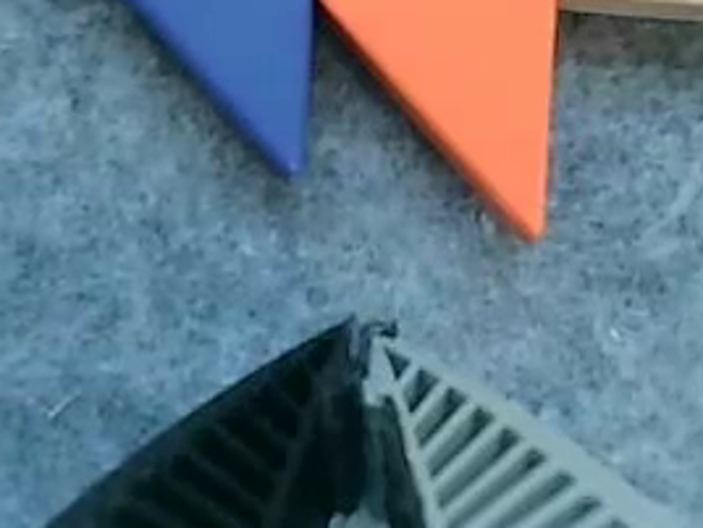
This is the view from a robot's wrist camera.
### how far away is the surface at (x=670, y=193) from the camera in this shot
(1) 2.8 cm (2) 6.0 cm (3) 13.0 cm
(3)

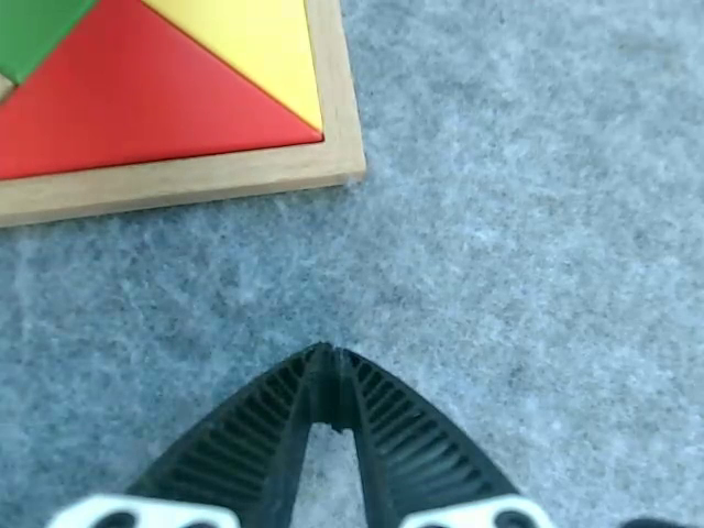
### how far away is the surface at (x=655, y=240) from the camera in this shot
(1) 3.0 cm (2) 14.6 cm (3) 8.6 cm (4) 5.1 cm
(2)

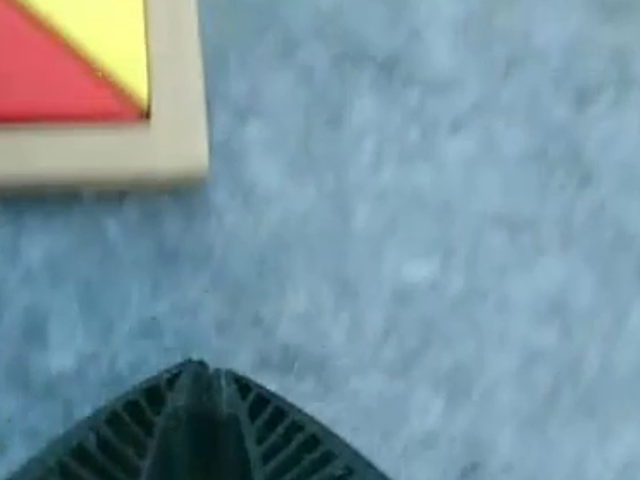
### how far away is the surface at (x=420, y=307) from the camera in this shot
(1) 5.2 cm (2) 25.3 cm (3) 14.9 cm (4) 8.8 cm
(3)

